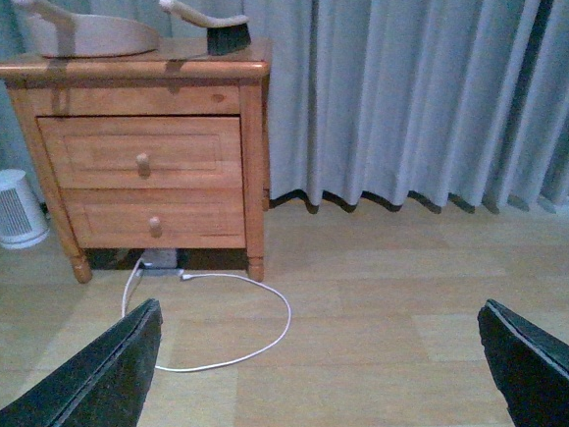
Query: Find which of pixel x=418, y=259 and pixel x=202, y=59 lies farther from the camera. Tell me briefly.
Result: Pixel x=418, y=259 lies farther out.
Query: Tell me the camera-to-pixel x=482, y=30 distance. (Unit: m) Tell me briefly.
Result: I'd say 0.979 meters.
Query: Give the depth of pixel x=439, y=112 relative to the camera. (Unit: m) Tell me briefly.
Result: I'd estimate 1.116 meters.
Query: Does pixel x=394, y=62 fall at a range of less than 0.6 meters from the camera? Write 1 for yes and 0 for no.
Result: 0
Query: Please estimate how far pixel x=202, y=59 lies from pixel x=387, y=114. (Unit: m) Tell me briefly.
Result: It comes to 0.597 meters.
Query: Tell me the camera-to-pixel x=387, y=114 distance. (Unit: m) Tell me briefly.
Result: Roughly 1.113 meters from the viewpoint.
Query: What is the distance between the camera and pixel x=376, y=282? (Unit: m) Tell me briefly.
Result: The camera is 0.970 meters from pixel x=376, y=282.
